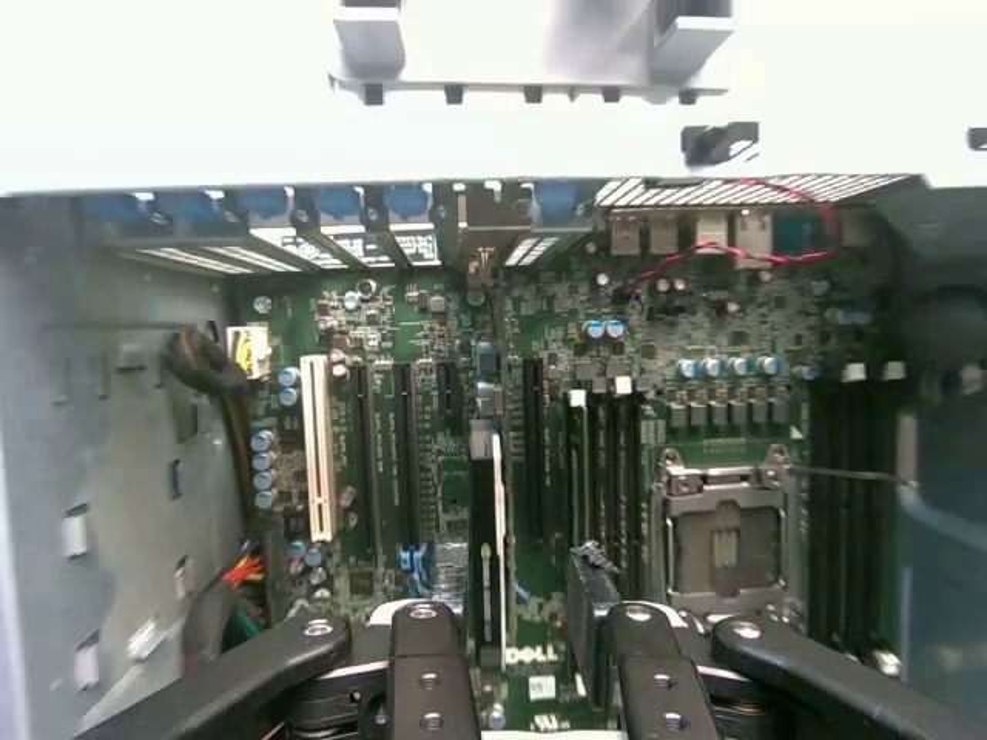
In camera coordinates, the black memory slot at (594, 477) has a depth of 296 millimetres.
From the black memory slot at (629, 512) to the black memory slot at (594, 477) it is 26 millimetres.
